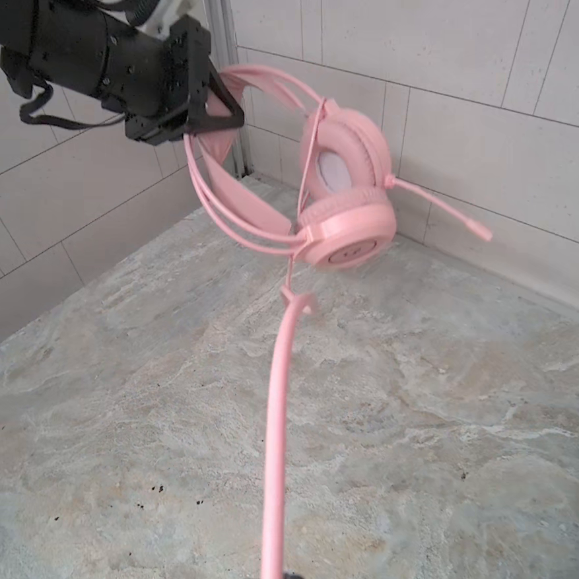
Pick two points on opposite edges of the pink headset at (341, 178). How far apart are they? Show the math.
Real size: about 14.8 cm
Edges: (299, 260), (372, 121)
Apparent size = sqrt((372 - 299)^2 + (260 - 121)^2) = 157 px
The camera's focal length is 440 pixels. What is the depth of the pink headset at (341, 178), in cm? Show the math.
Distance = focal length * real size / apparent size = 440 * 14.8 / 157 = 41.5 cm
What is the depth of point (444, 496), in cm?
45.1
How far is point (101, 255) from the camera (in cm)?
77.9
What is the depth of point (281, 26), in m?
0.68
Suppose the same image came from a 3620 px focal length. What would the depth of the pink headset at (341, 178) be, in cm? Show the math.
Distance = focal length * real size / apparent size = 3620 * 14.8 / 157 = 341.2 cm
